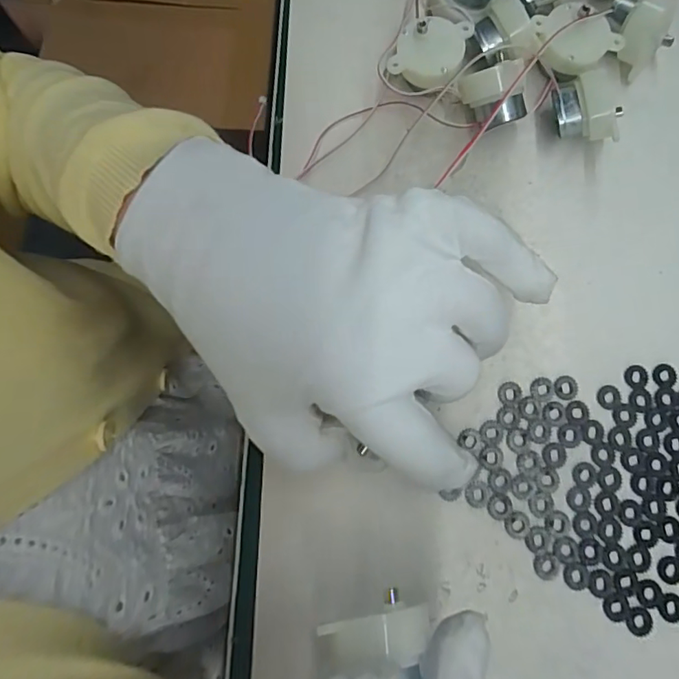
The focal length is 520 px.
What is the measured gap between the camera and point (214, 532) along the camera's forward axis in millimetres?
322

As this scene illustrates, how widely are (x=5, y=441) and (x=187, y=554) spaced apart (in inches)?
4.80

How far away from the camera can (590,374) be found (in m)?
0.230

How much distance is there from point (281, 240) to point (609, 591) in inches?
7.68

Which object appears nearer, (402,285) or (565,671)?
(402,285)

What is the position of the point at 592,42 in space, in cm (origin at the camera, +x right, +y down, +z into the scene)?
(12.0, -14.0, 21.3)

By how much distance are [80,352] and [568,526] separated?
22.5 cm

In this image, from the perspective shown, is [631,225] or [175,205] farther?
[631,225]

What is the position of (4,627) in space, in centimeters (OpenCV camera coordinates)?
(-10.9, 9.2, 21.5)

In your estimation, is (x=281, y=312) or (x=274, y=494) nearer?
(x=281, y=312)

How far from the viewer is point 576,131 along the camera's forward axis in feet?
0.737

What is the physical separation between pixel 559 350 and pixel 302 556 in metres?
0.142

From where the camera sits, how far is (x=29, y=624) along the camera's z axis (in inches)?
8.78

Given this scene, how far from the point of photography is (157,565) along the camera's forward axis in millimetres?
290

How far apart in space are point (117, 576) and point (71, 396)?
0.277ft

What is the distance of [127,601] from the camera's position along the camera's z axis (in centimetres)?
27.2

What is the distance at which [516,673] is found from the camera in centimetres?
22.8

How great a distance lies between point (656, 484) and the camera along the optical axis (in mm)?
223

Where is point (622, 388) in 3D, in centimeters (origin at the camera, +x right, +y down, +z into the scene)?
(12.9, 2.1, 22.7)

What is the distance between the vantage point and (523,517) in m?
0.231
